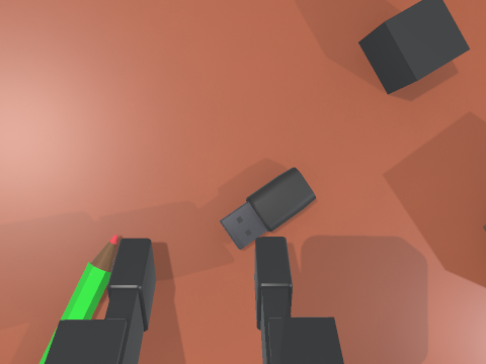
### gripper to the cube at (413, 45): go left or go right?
right

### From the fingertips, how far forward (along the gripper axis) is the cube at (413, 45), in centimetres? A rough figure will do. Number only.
4

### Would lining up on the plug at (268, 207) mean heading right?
yes

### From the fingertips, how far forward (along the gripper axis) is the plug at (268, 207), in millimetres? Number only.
16

